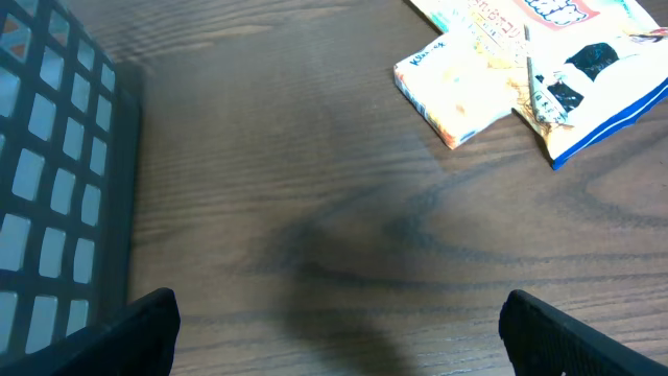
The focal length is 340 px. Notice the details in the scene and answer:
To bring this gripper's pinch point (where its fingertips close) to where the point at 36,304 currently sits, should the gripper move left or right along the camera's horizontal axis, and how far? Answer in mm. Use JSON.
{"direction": "left", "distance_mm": 148}

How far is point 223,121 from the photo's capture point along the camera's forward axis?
0.286 meters

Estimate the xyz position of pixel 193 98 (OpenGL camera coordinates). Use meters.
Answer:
(-0.127, 0.080, -0.300)

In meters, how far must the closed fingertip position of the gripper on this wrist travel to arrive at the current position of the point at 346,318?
0.129

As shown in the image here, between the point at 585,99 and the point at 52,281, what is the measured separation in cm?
32.6

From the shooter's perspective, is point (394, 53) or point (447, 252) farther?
point (394, 53)

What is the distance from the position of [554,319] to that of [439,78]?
19.6 cm

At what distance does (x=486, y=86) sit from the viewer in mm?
227

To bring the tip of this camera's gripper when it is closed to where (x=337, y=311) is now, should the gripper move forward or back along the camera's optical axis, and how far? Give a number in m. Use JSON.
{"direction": "forward", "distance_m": 0.122}

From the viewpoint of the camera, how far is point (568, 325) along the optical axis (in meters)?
0.069

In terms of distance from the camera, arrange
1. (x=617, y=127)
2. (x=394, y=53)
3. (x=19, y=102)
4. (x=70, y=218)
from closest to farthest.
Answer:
1. (x=19, y=102)
2. (x=70, y=218)
3. (x=617, y=127)
4. (x=394, y=53)

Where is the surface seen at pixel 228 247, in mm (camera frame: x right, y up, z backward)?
(-78, -42, -245)

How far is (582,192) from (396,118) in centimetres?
13.4

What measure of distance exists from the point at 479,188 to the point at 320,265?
0.120 metres

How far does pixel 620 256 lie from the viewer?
0.202 meters

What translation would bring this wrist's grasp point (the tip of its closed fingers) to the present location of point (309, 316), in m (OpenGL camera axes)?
(-0.016, -0.049, -0.124)

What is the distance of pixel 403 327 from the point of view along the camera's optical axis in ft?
0.681

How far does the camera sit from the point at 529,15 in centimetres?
23.0

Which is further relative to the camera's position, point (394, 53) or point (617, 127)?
point (394, 53)

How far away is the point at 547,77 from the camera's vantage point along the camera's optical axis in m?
0.216

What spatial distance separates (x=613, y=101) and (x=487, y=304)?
15.1cm

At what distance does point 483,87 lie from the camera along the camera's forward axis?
22.7cm

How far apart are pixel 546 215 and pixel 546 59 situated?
10.2 centimetres

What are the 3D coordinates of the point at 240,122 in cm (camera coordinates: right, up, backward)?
(-8.0, 5.5, -28.2)

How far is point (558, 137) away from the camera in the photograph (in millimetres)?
216

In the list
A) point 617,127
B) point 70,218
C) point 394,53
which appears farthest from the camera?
point 394,53
